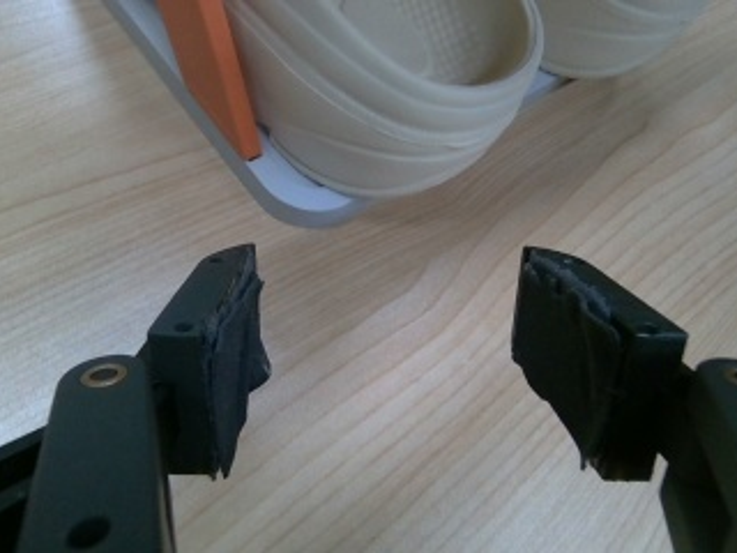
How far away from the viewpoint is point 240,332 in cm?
8.7

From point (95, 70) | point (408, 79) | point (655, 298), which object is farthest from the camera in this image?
point (655, 298)

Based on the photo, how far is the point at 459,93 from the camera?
0.448ft

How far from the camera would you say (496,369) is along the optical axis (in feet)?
0.581

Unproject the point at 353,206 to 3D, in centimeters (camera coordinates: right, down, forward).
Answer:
(-0.6, -2.5, 17.6)

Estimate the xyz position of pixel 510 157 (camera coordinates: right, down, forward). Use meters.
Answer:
(0.061, -0.051, 0.220)

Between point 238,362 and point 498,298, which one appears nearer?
point 238,362

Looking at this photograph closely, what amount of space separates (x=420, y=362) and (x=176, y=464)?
0.344ft

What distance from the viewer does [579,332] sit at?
8.5cm

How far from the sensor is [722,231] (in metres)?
0.241

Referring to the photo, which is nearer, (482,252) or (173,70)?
(173,70)

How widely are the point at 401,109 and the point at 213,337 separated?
0.091 m

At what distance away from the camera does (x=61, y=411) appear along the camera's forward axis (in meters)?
0.060

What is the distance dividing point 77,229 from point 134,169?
0.094 feet

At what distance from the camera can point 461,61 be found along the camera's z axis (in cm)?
16.8

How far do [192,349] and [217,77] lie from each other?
10.9cm

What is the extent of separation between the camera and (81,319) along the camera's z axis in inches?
5.62
